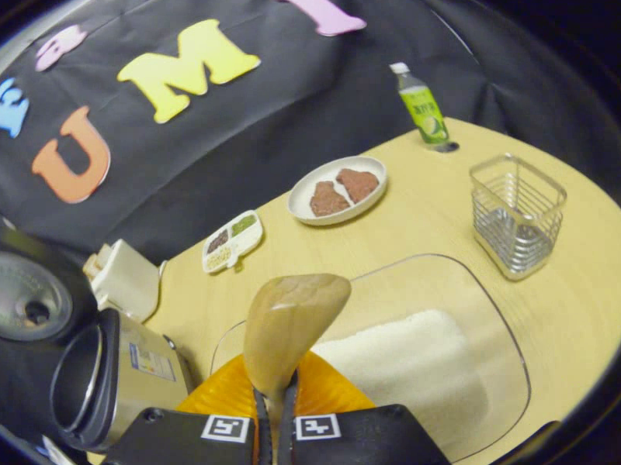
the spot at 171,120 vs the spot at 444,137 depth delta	130 mm
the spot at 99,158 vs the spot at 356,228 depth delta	117 mm
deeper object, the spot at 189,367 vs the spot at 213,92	the spot at 213,92
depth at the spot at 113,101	445 mm
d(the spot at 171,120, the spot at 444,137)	666 mm
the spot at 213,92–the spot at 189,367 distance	720 mm
